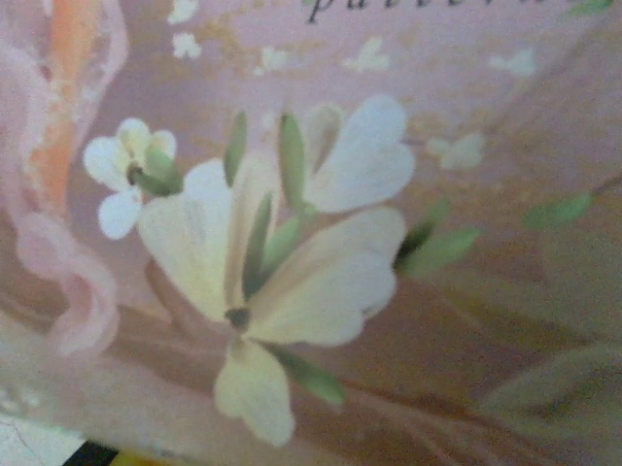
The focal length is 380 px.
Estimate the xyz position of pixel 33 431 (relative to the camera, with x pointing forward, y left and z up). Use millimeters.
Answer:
(146, 106, -76)

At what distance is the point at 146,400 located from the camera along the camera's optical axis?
0.133 meters

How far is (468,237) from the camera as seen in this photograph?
0.111 meters

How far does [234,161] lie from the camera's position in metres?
0.130

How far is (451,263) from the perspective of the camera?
0.112m

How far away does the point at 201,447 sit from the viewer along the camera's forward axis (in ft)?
0.187

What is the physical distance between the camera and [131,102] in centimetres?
14.2

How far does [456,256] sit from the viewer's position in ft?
0.365

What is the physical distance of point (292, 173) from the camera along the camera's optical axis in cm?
12.4

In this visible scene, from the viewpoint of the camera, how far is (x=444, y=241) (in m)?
0.112
